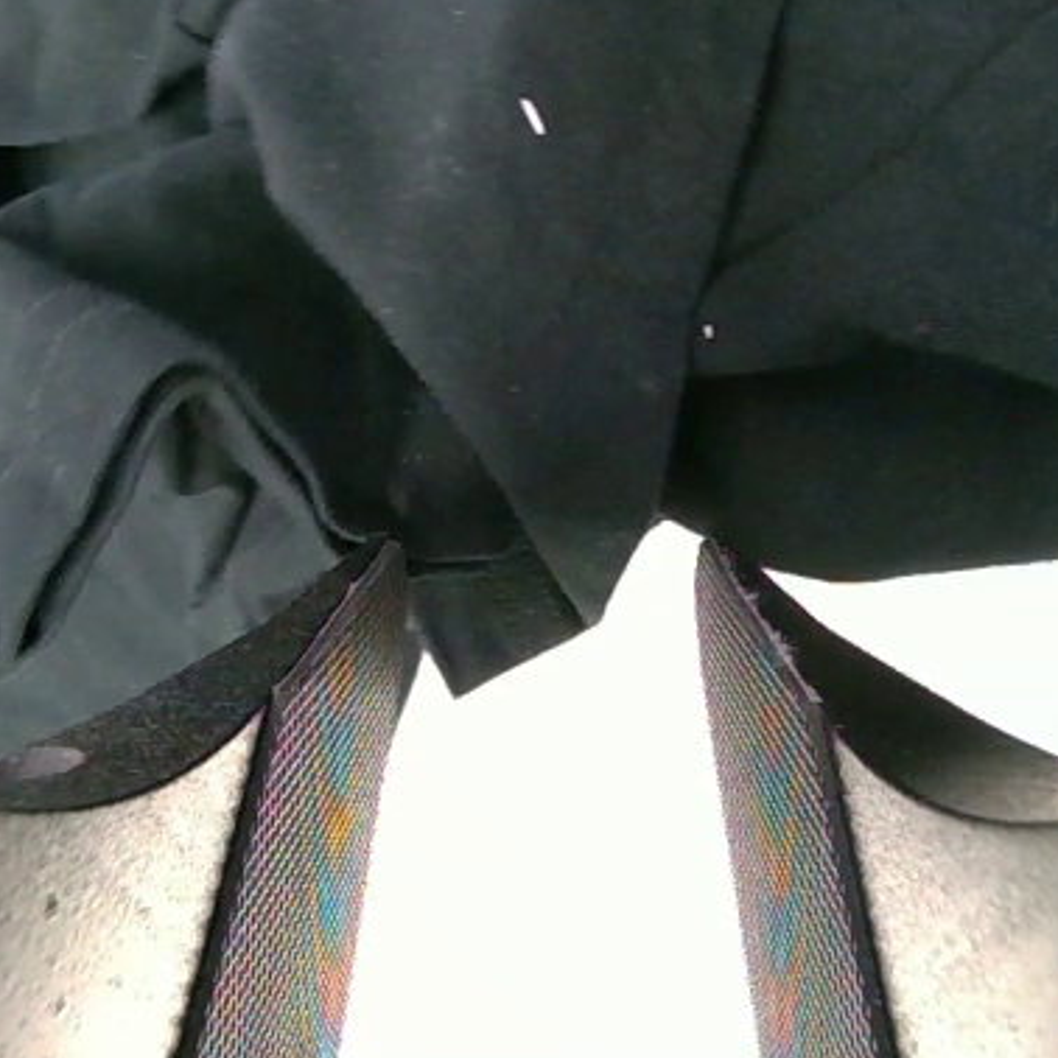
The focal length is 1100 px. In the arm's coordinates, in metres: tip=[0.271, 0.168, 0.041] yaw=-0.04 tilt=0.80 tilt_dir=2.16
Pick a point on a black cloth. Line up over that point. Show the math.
Black cloth: pixel (214, 177)
Going straight down, the gripper lands at: (543, 567)
Offset right in the image ≈ -0.043 m
Offset up in the image ≈ 0.051 m
Image right, in the arm's axes = (cos(yaw), sin(yaw)) = (cos(-0.04), sin(-0.04)) = (0.999, -0.040)
Image up, in the arm's axes = (-sin(yaw), cos(yaw)) = (0.040, 0.999)
Move = offset right · image right + offset up · image up = -0.043 · (0.999, -0.040) + 0.051 · (0.040, 0.999) = (-0.041, 0.053) m
Goal = tip + move = (0.271, 0.168) + (-0.041, 0.053) = (0.230, 0.221) m
Distance to move = √((-0.041)² + 0.053²) = 0.067 m
Lined up to begin with (within 0.02 m)? 0.067 ≥ 0.02, so no
